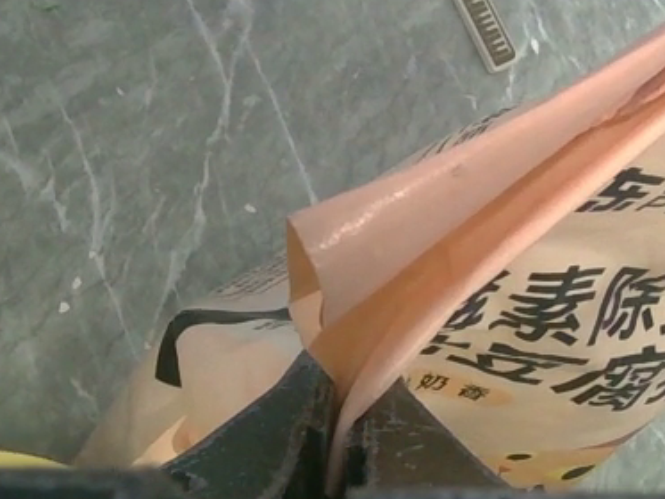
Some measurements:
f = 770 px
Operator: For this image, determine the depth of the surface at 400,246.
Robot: I'd say 104 millimeters.
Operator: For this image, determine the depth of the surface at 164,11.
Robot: I'd say 362 millimeters.
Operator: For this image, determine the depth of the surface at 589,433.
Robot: I'd say 170 millimeters.
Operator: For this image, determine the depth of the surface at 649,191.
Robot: I'd say 124 millimeters.
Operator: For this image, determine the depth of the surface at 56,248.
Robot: I'd say 311 millimeters.
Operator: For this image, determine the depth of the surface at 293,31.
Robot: I'd say 396 millimeters.
